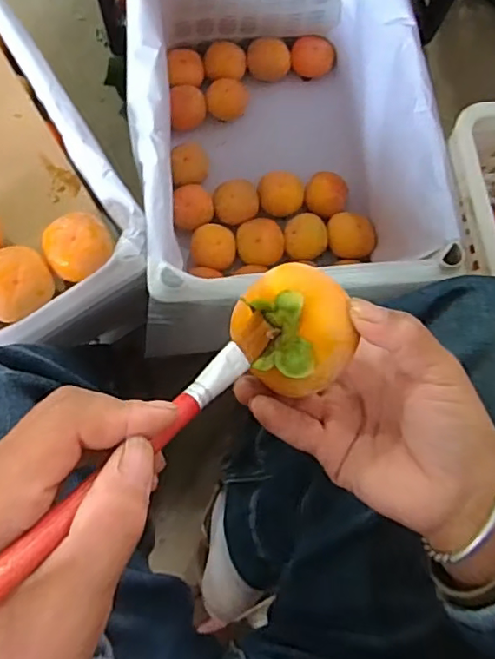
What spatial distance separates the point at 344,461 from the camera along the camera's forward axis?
0.306 m

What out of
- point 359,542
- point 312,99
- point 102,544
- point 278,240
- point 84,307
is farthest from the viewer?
point 312,99

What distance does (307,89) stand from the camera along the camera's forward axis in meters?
0.764

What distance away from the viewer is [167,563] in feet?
2.268

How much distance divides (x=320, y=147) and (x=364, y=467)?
56.7 centimetres

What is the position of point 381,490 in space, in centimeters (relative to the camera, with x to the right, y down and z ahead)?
(6.3, 7.4, 29.5)

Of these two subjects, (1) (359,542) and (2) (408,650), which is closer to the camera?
(2) (408,650)

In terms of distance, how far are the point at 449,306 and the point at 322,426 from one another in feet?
0.503

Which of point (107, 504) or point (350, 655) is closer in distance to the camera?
point (107, 504)

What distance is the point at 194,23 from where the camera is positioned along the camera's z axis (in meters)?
0.696

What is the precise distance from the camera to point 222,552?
0.587 m

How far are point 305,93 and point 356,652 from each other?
2.115 ft

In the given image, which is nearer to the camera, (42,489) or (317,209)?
(42,489)

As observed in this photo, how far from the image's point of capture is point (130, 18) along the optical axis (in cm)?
54.3

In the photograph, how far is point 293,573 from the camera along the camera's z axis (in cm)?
44.5

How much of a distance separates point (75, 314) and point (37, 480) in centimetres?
30.8

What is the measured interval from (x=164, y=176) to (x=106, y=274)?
4.29 inches

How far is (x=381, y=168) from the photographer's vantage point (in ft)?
2.158

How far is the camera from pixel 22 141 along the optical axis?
20.41 inches

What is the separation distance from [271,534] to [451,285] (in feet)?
0.880

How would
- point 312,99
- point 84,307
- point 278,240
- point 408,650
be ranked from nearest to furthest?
point 408,650 → point 84,307 → point 278,240 → point 312,99

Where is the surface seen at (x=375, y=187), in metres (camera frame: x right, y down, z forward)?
(0.155, -0.175, 0.682)

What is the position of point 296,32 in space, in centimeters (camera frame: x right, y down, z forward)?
(6.9, -40.8, 72.9)
